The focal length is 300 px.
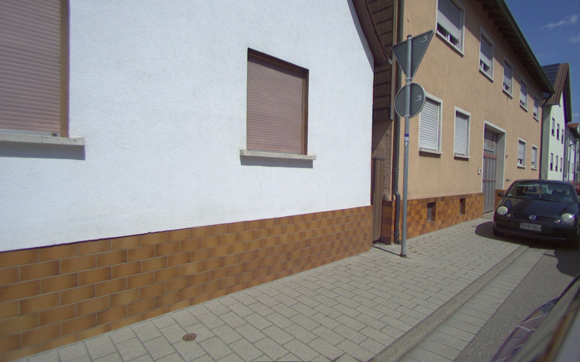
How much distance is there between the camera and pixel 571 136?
3467 cm

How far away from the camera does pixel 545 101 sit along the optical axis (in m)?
19.8

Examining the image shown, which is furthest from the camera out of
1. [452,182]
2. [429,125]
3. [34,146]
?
[452,182]

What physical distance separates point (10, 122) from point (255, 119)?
2305 mm

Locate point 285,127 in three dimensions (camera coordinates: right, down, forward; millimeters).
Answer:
(-7, -671, 4168)

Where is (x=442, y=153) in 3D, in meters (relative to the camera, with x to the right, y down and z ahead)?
(4.15, -0.63, 7.98)

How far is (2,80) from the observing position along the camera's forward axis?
220cm

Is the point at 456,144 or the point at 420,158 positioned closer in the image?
the point at 420,158

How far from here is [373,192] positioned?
5.94m

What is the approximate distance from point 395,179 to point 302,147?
2699 mm

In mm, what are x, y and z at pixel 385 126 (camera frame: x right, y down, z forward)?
(2088, -1039, 6327)

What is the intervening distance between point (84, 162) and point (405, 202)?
19.2 ft

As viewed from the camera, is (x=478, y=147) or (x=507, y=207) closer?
(x=507, y=207)

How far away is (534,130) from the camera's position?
57.7ft

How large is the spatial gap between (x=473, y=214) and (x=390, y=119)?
5814 millimetres

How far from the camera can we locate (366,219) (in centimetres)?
545

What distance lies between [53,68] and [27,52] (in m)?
0.18

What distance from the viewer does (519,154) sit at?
48.1ft

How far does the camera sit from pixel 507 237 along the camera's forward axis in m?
7.18

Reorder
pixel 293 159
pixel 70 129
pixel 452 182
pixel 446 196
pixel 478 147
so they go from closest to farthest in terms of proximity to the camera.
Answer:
pixel 70 129, pixel 293 159, pixel 446 196, pixel 452 182, pixel 478 147

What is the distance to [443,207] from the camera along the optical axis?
7.93 m

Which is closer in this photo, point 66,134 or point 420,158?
point 66,134

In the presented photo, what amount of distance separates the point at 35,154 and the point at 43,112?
1.08ft
